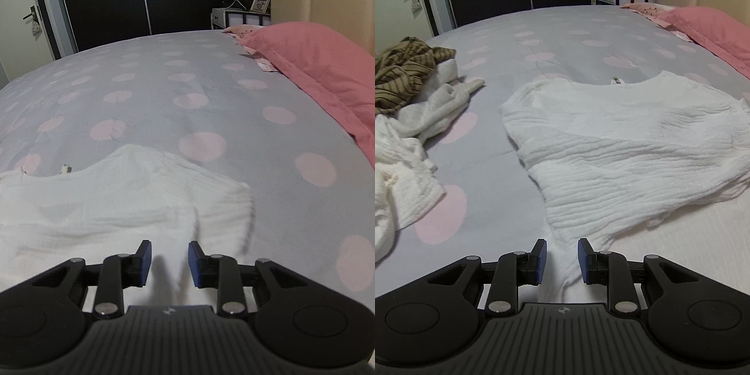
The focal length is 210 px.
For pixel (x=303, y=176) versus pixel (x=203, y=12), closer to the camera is pixel (x=303, y=176).
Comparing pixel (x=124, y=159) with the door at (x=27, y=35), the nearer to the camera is pixel (x=124, y=159).
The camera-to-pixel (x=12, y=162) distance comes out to 33 centimetres.
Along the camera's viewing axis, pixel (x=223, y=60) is 60 centimetres out.
